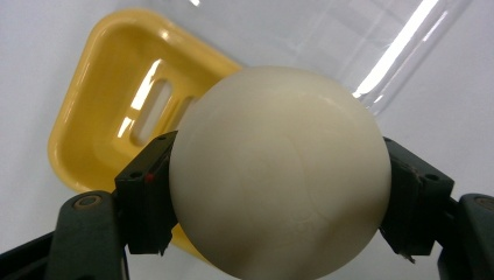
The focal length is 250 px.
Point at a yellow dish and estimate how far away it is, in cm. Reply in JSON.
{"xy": [146, 63], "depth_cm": 13.4}
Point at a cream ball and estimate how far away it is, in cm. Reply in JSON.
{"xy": [280, 168], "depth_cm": 5.9}
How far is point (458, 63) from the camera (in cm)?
13.5
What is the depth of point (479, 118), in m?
0.143
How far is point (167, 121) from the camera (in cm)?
14.2
